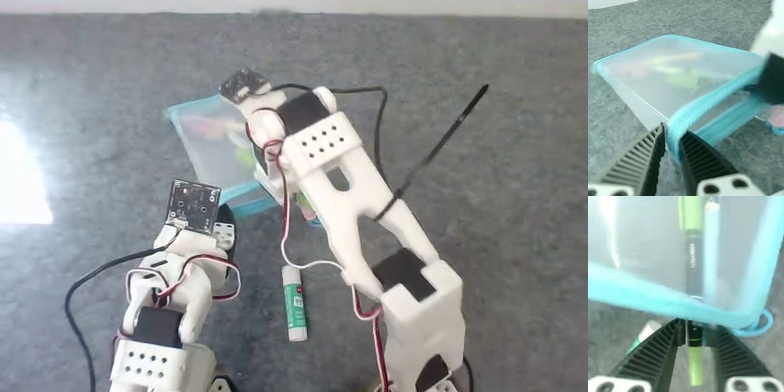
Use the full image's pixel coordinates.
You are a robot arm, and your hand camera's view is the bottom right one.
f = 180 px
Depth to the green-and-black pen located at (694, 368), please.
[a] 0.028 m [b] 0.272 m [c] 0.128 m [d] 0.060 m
c
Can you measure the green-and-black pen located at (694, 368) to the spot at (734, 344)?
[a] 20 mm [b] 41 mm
b
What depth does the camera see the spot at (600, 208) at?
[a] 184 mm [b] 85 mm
a
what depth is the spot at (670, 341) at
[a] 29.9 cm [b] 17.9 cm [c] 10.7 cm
c
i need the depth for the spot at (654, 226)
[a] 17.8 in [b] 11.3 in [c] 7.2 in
c
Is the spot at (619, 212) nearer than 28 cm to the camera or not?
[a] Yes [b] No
a
